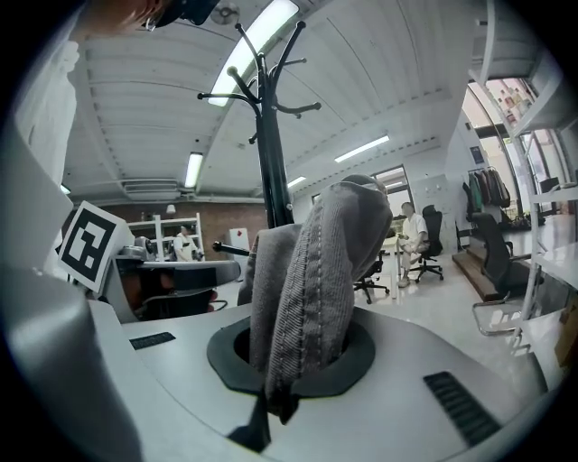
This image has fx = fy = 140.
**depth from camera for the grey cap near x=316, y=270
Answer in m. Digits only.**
0.06

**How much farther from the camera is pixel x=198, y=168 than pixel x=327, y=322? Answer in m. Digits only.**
2.03

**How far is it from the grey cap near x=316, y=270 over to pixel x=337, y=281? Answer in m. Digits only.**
0.01

